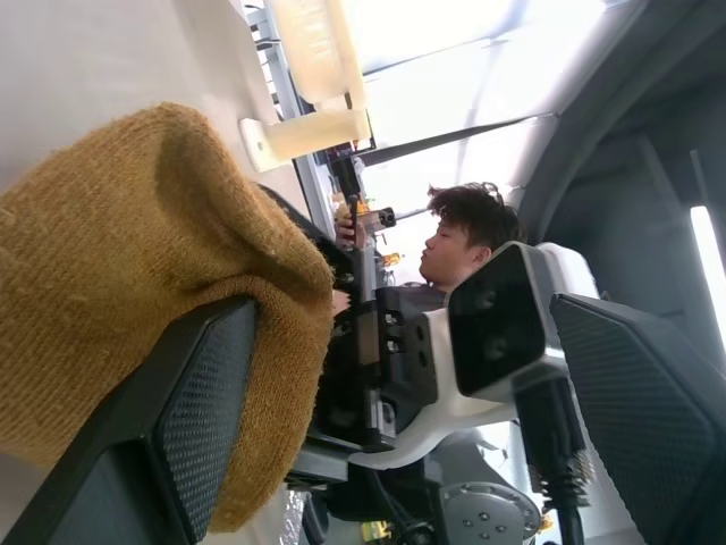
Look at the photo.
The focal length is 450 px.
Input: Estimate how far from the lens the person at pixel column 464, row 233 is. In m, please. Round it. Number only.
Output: 0.90
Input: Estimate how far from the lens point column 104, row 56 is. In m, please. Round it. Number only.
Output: 0.18
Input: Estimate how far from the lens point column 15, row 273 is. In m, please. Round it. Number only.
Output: 0.07
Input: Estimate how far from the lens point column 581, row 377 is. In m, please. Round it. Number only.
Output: 0.09
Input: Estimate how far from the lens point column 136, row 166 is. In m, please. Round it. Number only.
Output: 0.08
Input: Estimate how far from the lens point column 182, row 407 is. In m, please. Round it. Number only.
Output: 0.06
